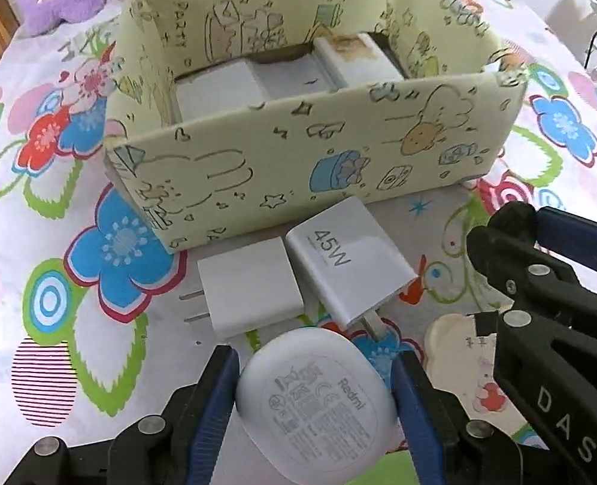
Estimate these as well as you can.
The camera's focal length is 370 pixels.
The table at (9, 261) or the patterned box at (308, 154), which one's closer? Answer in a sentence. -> The nearer one is the patterned box.
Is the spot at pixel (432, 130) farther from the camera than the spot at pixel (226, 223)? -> No.
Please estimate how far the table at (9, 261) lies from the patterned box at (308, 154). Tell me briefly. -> Straight line: 227 millimetres.
